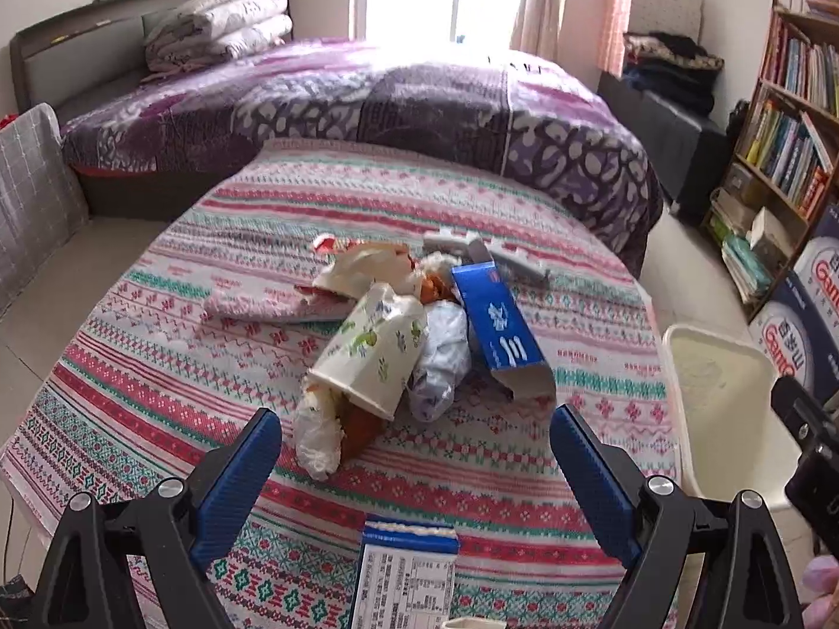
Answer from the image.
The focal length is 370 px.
**Question:** Suppose the arm on whichever side of the frame is closer handles the patterned cloth seen at [155, 383]. Is that the left-side arm?
**Answer:** yes

**Question:** Were the photo reflected across its horizontal midline, where would the patterned cloth seen at [155, 383] end up, right or left?
**Answer:** left

